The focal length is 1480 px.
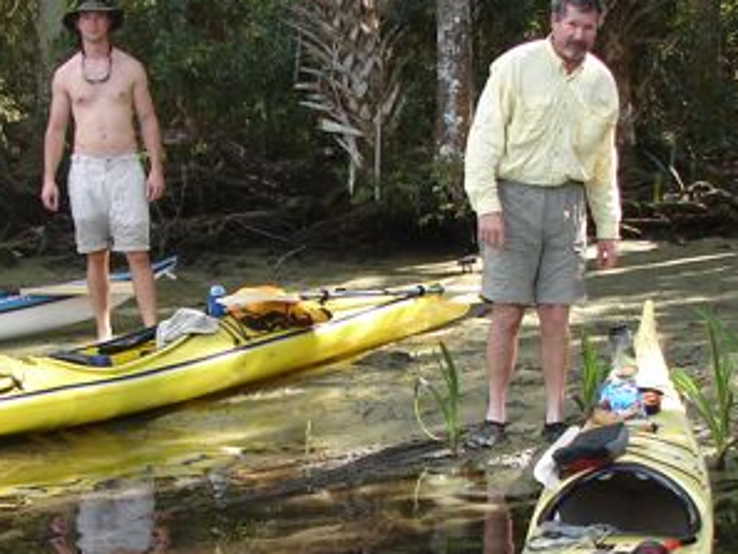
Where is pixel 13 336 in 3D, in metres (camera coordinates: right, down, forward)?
(-2.25, 0.37, 9.27)

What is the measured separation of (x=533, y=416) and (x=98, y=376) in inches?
84.4

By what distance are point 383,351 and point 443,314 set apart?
605 millimetres

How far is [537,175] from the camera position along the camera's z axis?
6059 millimetres

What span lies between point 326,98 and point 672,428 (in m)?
6.43

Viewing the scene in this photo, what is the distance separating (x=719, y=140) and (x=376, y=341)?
23.2 ft

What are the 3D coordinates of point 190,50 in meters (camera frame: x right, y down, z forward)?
(-1.48, -1.85, 12.30)

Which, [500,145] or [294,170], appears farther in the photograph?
[294,170]

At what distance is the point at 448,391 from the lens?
7.18 m

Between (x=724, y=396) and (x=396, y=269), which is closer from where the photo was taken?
(x=724, y=396)

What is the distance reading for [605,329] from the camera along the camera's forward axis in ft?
28.5

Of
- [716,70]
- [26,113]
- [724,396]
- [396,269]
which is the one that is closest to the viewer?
[724,396]

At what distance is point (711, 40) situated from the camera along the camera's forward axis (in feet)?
51.5

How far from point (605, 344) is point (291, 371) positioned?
1736 mm

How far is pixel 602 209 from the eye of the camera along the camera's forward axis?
6205 millimetres

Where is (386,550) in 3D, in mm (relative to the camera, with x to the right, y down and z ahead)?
(66, 1015, 5451)

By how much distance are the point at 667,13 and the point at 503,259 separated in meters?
6.94

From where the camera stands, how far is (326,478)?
253 inches

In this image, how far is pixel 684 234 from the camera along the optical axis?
1203 cm

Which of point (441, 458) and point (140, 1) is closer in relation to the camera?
point (441, 458)

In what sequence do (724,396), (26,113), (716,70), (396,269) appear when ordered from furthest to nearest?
1. (26,113)
2. (716,70)
3. (396,269)
4. (724,396)

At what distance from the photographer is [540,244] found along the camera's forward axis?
6199mm

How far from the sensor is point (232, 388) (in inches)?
315
